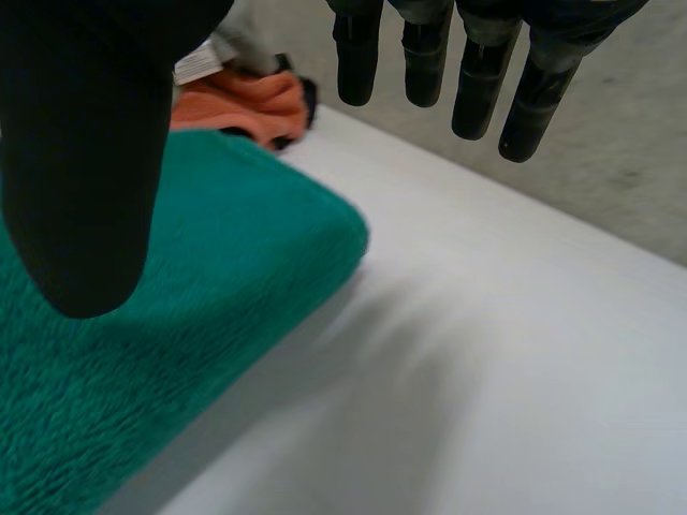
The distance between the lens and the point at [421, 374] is 0.23 metres.
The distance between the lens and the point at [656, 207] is 0.52 metres.
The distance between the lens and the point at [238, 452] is 0.16 metres.
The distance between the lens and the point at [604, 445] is 0.22 metres.
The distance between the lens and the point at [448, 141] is 0.65 metres.
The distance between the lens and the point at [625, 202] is 0.53 metres.
